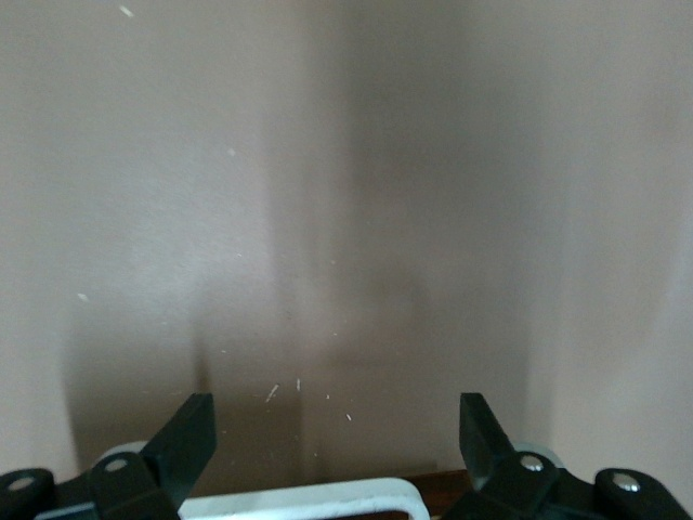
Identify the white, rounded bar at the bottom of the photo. It looks like a white bar handle.
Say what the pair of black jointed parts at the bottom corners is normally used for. They are gripper fingers, normally used for grasping and holding objects.
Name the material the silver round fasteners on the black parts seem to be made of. Shiny metal
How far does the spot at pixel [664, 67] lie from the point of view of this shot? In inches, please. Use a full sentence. Looking through the camera, the spot at pixel [664, 67] is about 12.7 in away.
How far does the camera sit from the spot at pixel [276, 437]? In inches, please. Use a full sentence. The estimated depth of the spot at pixel [276, 437] from the camera is 13.0 in.
